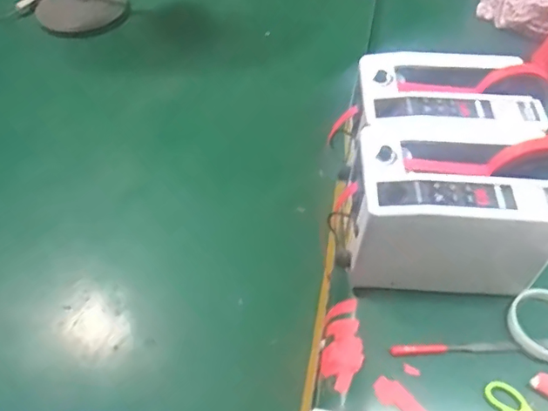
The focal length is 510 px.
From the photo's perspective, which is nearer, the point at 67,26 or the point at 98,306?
the point at 98,306

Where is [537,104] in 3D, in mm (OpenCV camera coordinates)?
(315, -121, 615)

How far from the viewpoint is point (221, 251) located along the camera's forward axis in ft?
4.867

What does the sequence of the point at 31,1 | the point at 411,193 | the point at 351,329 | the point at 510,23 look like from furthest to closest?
the point at 31,1 > the point at 510,23 > the point at 351,329 > the point at 411,193

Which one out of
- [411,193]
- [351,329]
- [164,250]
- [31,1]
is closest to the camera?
[411,193]

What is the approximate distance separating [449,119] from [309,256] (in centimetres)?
100.0

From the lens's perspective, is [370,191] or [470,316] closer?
[370,191]

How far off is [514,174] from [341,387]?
11.45 inches

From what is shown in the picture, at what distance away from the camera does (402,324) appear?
630mm

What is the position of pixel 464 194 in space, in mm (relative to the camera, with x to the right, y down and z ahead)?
(192, -11, 518)

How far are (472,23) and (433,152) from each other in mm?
558

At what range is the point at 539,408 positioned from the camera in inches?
20.71

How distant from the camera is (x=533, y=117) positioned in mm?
597

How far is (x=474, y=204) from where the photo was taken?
51.2 cm

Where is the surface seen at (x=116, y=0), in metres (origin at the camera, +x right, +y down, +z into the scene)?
(-0.719, -0.936, 2.343)

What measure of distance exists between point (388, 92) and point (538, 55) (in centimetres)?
42.3

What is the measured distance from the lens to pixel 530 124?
0.592m

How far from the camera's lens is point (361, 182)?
562 millimetres

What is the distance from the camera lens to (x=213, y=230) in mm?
1465

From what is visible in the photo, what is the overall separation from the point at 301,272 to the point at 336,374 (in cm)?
99.3

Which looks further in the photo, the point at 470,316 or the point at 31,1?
the point at 31,1

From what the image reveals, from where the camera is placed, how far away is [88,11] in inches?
92.69

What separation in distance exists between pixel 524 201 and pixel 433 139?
0.392 feet
